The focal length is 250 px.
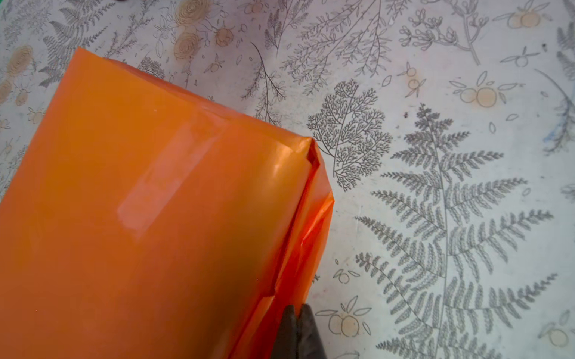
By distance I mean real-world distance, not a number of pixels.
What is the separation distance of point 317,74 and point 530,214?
0.156m

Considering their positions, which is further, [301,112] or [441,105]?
[301,112]

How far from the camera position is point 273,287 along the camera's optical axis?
0.339ft

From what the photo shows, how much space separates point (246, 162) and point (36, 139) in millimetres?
114

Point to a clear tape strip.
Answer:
(160, 187)

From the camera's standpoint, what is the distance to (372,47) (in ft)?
0.597

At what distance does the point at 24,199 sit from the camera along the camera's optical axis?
12.6 cm

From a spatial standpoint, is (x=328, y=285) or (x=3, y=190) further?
(x=3, y=190)

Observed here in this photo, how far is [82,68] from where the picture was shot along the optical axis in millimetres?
127

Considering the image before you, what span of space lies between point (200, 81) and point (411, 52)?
17.3cm

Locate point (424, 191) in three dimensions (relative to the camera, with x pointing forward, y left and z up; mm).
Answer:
(150, -84, -7)

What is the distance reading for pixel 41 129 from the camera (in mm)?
130

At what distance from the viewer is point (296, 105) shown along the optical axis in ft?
0.623

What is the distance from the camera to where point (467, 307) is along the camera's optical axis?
13.1 centimetres

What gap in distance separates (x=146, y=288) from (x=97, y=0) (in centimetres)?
35.1

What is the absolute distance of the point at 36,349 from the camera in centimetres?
10.9

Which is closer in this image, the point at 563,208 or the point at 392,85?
the point at 563,208

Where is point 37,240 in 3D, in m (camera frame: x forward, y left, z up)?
(0.119, 0.113, -0.026)
